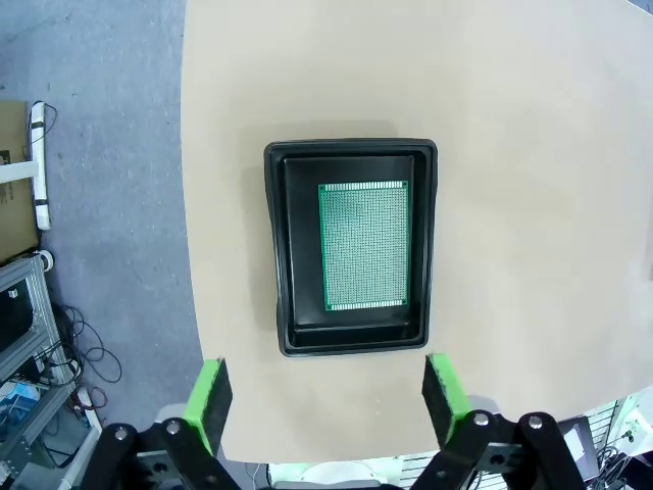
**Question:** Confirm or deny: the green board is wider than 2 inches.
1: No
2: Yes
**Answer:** 2

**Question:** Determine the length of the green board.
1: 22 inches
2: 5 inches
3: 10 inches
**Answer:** 2

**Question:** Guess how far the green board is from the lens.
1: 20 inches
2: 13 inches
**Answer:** 2

